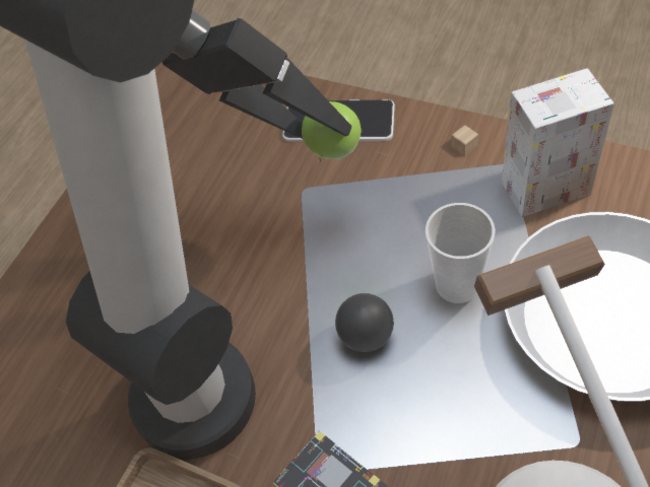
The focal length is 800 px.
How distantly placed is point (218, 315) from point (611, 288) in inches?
18.54

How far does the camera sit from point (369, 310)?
88.1 cm

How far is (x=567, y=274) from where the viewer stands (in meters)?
0.574

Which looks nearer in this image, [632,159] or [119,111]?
[119,111]

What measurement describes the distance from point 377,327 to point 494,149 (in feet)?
1.116

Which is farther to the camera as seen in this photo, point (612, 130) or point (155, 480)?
point (612, 130)

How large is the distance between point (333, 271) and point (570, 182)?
0.311 meters

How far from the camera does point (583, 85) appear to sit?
2.958 feet

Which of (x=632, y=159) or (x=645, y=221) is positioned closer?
(x=645, y=221)

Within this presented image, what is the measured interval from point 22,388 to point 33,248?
205 mm

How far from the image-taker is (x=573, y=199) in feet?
3.320

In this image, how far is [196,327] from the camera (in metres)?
0.727

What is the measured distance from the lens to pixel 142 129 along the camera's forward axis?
575mm

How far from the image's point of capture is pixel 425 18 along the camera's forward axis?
89.97 inches

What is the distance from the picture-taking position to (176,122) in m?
1.174

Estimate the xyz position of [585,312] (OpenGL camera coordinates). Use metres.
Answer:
(0.300, -0.080, -0.918)

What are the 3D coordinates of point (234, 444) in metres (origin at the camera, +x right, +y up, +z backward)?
(-0.100, -0.221, -0.881)
